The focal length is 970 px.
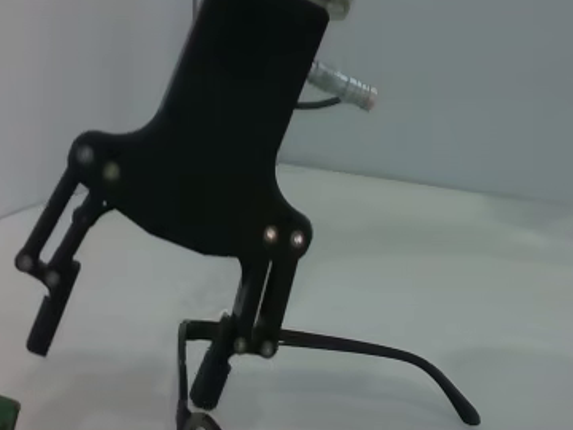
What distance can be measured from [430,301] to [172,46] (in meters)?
0.391

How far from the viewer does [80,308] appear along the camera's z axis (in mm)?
555

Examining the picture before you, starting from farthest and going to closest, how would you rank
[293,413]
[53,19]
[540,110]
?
[540,110], [53,19], [293,413]

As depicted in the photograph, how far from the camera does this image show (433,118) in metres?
0.855

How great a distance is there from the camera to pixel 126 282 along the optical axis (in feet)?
1.951

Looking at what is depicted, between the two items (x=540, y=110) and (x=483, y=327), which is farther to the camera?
(x=540, y=110)

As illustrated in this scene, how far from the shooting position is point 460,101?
2.767 feet

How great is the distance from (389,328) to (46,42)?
1.076ft

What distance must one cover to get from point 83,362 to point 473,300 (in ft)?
0.813

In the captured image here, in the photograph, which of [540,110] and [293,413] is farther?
[540,110]

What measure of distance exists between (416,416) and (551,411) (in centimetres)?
6.9

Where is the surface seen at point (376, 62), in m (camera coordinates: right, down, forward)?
(0.079, -0.134, 0.858)

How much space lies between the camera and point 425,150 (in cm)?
86.4

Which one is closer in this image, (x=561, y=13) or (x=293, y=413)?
(x=293, y=413)

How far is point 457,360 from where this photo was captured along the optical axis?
0.517m

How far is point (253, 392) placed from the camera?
0.468m

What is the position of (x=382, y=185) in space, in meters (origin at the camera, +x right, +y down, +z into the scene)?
(0.086, -0.026, 0.860)

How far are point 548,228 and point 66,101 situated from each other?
384 millimetres

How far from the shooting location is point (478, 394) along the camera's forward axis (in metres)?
0.481

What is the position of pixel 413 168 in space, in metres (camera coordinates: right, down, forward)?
(0.114, -0.042, 0.872)

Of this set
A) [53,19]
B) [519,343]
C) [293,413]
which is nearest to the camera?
[293,413]

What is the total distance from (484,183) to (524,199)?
0.037 m

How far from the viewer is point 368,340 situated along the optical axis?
0.536 metres
